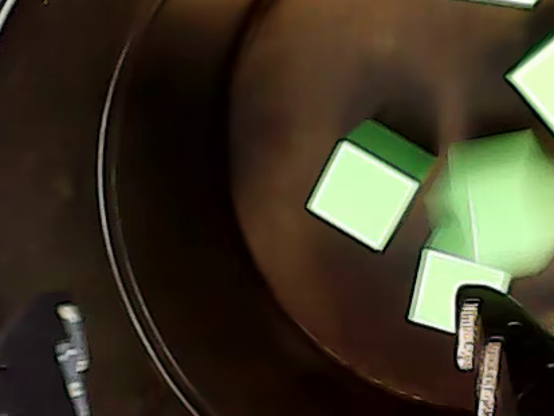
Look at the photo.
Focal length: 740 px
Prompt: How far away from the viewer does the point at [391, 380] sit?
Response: around 8.5 in

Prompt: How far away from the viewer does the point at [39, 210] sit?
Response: around 6.4 in

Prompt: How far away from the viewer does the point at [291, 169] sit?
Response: around 8.0 in

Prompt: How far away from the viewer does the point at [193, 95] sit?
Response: around 7.7 in

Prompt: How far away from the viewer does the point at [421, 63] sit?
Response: around 7.0 in

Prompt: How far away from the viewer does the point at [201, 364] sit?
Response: around 8.0 in

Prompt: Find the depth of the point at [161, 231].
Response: around 7.9 in

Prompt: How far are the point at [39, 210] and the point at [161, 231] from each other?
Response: around 1.8 in

